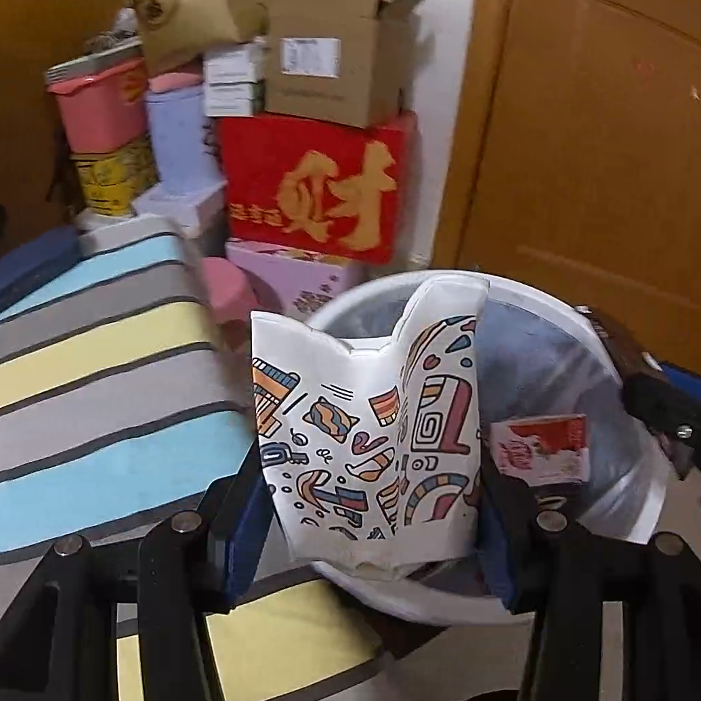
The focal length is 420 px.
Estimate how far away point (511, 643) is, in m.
0.504
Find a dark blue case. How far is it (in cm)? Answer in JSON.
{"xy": [17, 278], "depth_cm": 25.0}
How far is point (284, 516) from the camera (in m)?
0.092
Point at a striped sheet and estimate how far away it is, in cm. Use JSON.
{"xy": [38, 420], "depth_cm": 18.7}
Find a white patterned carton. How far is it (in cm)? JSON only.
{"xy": [376, 420], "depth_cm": 9.1}
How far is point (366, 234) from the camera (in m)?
0.857
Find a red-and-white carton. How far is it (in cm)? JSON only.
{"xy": [542, 444], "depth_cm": 26.5}
